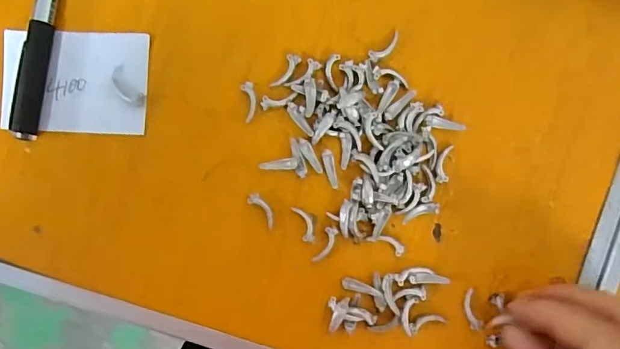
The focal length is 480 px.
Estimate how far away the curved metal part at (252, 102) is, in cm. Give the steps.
Opposite edges: (245, 81), (251, 120)
Physical size ≈ 2.0 cm
Size in the image = √((251 - 245)² + (120 - 81)²) = 39 px
Depth = focal length · physical size / size in the image = 480 · 2.0 / 39 = 24.6 cm
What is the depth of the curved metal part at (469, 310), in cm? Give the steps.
Opposite edges: (467, 289), (478, 330)
Physical size ≈ 2.2 cm
Size in the image = √((478 - 467)² + (330 - 289)²) = 42 px
Depth = focal length · physical size / size in the image = 480 · 2.2 / 42 = 25.1 cm
